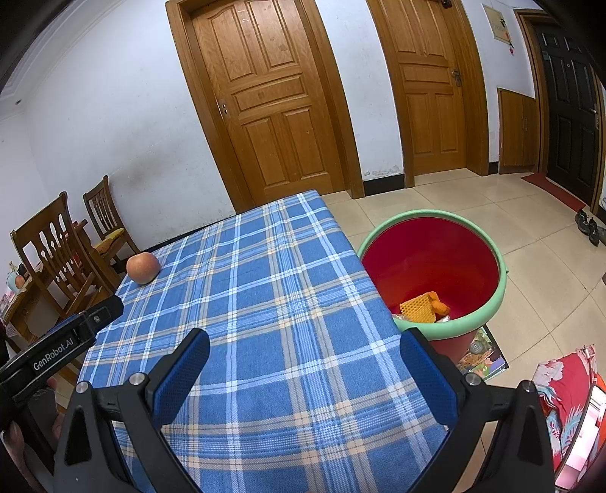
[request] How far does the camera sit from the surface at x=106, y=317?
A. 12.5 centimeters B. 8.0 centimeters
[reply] A
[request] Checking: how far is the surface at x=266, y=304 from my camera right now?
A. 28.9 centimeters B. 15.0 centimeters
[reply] A
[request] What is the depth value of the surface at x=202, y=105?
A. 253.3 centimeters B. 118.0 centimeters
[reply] B
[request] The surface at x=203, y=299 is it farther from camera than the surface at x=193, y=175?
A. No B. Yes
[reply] A
